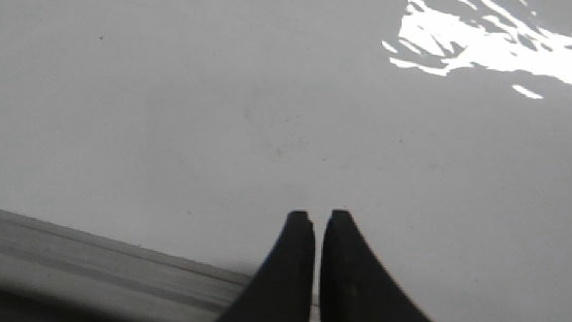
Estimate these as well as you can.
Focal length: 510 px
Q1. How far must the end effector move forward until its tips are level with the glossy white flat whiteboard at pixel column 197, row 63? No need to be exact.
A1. The glossy white flat whiteboard at pixel column 197, row 63: 7 cm.

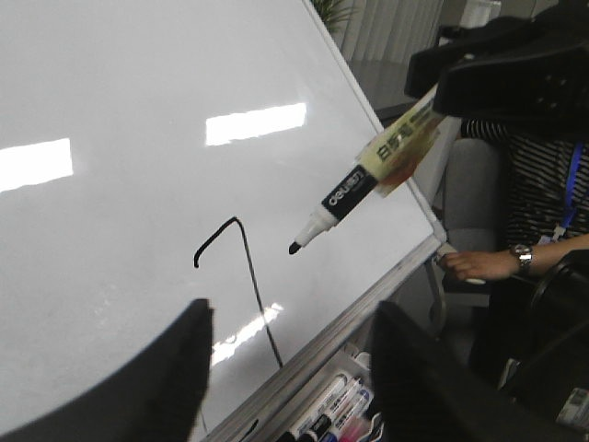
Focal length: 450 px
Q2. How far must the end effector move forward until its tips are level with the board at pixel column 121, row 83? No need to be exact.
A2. The board at pixel column 121, row 83: 25 cm.

